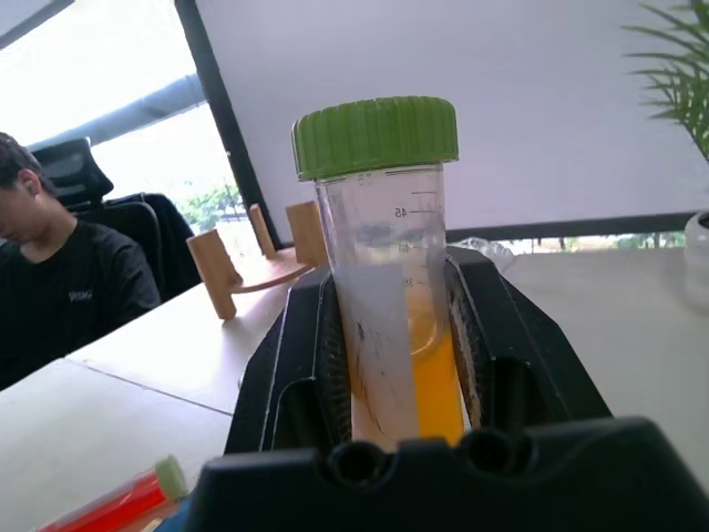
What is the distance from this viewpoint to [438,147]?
0.260 feet

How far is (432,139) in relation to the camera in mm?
78

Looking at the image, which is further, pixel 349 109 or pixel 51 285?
pixel 51 285

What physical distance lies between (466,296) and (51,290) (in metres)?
1.246

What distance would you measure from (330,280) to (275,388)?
0.033m

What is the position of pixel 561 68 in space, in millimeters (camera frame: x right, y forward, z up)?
(279, 570, 260)

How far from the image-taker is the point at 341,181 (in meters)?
0.081

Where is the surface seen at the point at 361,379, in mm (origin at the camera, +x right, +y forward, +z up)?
(3, 92, -24)

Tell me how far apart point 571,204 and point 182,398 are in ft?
1.931

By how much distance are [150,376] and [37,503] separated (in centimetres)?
20.0

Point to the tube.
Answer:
(390,267)

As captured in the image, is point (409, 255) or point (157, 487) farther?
point (157, 487)

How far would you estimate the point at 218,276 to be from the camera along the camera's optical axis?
667 mm

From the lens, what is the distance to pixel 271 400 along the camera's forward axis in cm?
6.4

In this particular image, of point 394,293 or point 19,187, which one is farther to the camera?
point 19,187

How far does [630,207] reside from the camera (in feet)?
1.963

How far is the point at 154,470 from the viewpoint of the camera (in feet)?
1.098

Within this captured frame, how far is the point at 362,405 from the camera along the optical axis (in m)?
0.094

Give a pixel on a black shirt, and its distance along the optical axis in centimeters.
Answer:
(61,267), 106.3 centimeters
